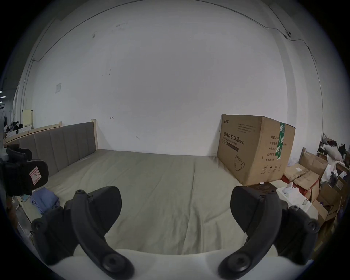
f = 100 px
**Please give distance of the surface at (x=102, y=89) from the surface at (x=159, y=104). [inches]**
Around 30.0 in.

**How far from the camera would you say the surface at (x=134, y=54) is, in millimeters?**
That's 871 mm.

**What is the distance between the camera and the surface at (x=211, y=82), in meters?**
Maybe 0.963 m.

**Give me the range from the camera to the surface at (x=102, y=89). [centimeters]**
Roughly 96.2 cm from the viewpoint.

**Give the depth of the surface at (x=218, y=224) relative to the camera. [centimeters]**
Close to 32.3 cm.

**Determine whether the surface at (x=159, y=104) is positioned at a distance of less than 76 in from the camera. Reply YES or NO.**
YES

